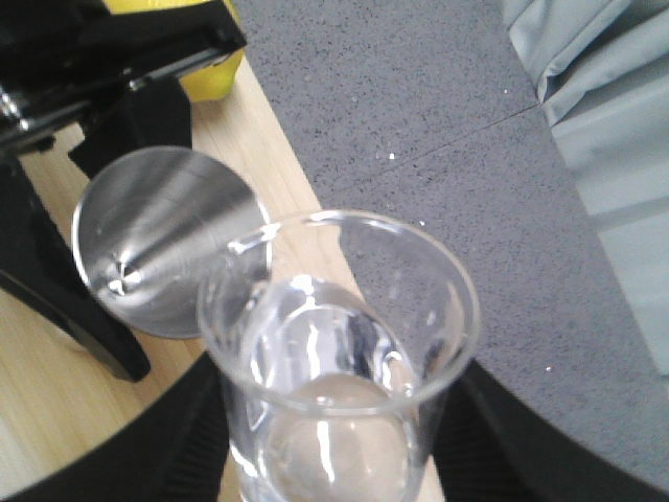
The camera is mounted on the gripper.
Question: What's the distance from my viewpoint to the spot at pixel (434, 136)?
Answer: Roughly 434 mm.

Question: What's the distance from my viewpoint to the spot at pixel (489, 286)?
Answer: Roughly 431 mm.

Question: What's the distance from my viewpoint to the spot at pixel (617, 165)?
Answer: Roughly 523 mm.

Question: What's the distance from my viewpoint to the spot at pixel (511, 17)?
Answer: Roughly 537 mm.

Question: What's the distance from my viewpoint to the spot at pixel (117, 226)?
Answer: Roughly 127 mm.

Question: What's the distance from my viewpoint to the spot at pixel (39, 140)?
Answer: Roughly 143 mm.

